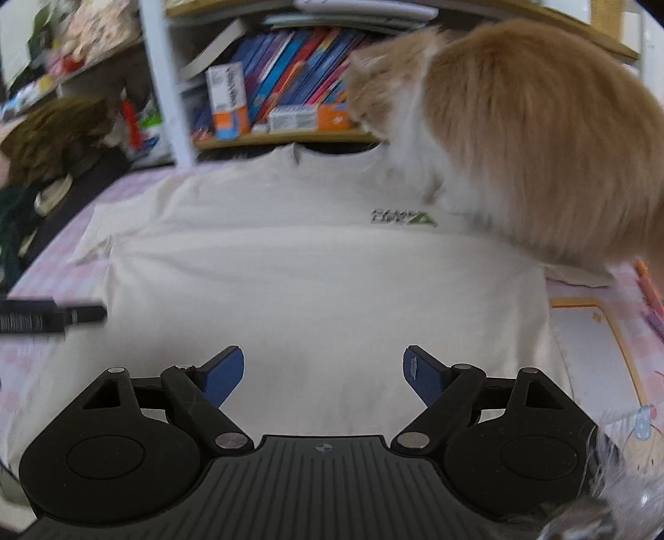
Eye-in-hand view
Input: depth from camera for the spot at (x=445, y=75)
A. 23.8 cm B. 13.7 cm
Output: A
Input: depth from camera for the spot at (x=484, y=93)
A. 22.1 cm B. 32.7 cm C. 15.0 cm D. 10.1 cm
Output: A
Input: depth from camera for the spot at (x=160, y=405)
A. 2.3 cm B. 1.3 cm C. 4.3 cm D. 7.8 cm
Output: D
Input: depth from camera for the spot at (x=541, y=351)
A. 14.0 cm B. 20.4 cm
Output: B
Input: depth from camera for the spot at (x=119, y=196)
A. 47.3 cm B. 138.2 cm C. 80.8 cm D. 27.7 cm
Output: A
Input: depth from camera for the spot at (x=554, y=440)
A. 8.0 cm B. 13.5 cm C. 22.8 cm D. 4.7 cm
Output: D
